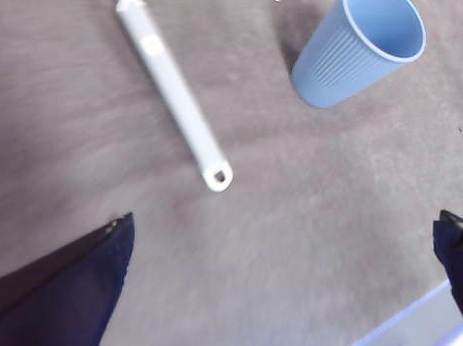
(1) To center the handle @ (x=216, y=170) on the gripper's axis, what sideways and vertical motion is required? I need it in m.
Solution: Left: 0.054 m; down: 0.073 m.
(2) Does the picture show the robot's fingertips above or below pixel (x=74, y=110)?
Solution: Below.
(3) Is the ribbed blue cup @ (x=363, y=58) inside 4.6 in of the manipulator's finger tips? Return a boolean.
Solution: False
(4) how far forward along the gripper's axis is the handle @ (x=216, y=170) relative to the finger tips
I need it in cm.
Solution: 20.0 cm.
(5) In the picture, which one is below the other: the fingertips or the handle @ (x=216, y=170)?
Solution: The fingertips.
